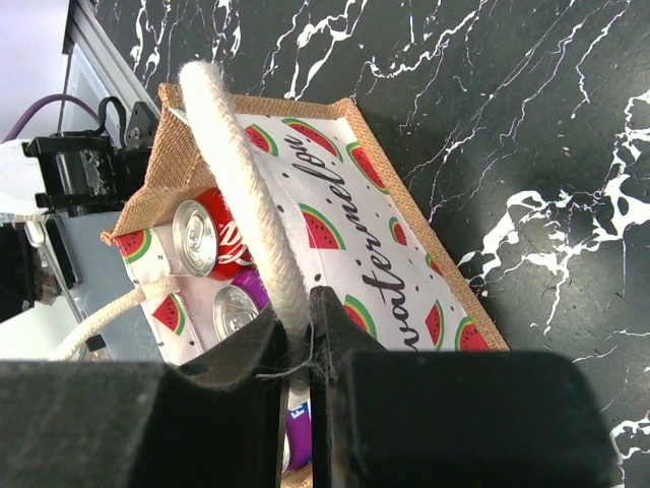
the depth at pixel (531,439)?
3.0 centimeters.

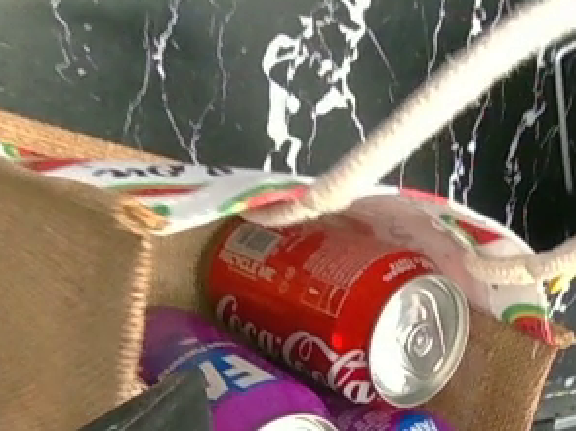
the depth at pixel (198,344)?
30.1 centimeters.

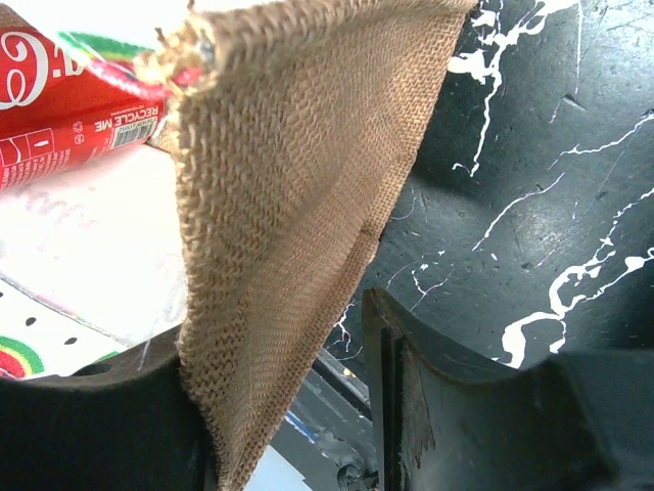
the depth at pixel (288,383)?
11.8 centimeters.

